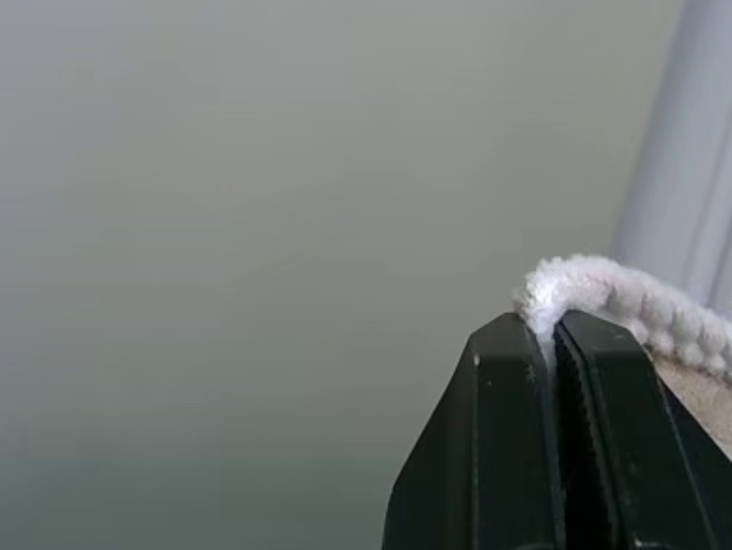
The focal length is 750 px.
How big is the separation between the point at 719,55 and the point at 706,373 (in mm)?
808

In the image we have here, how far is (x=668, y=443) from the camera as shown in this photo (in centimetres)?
6.5

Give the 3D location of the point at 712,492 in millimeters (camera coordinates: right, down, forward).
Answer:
(30, 19, 62)

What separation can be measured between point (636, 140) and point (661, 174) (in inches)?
2.01

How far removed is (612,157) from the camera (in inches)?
32.90

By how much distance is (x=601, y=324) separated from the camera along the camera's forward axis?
8.2cm

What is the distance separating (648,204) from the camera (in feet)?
2.768

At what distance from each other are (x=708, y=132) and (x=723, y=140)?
0.020 metres

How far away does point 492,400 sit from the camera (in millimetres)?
70

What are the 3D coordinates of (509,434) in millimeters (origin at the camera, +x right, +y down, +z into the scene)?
(13, 14, 66)

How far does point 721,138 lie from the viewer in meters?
0.780

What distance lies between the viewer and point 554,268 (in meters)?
0.092

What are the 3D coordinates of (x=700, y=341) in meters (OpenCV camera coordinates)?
(0.047, 0.010, 0.100)

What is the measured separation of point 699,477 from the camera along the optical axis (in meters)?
0.063

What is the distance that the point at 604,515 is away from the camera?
61 millimetres
